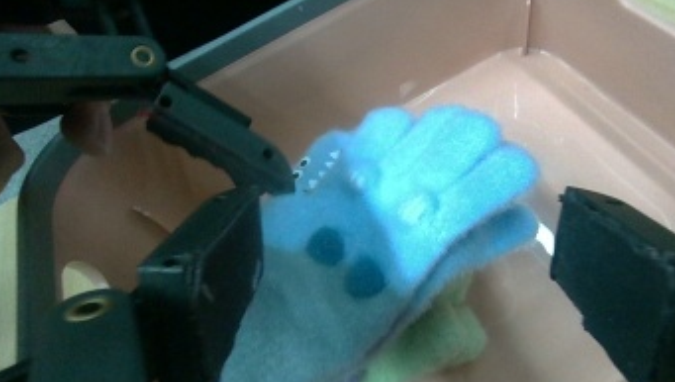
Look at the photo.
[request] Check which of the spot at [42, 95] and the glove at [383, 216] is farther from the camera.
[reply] The glove at [383, 216]
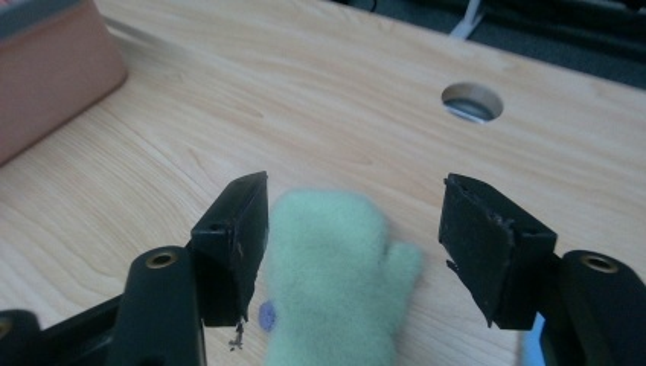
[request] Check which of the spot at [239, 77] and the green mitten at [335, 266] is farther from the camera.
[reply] The spot at [239, 77]
